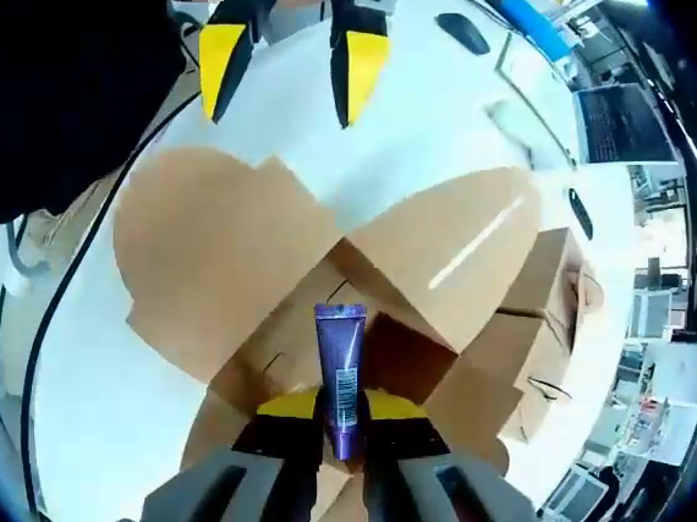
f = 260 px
Of the pair pixel <142, 221> and pixel <333, 292>, the one farther out is pixel <333, 292>.
The distance from the camera to pixel <302, 320> is 19.1cm.
The Euclidean distance from pixel <490, 100> to pixel <142, 221> measures 41.0cm.
The nearer to the camera, of pixel <445, 154> and pixel <273, 106>, is pixel <273, 106>.
From the viewpoint of this photo, pixel <456, 135> is 24.7cm away.
Measured point to point, pixel <273, 106> and pixel <333, 292> are 17.1cm apart.
Pixel <445, 154> and pixel <456, 135> sit about 3.8cm from each other.
